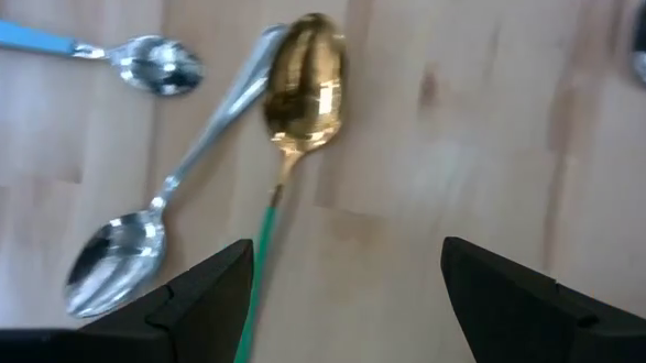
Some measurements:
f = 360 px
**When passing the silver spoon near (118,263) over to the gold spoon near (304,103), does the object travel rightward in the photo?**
Yes

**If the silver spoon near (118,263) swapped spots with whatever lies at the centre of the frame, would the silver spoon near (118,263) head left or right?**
Right

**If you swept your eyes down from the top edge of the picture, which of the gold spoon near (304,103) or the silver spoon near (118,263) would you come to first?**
The gold spoon

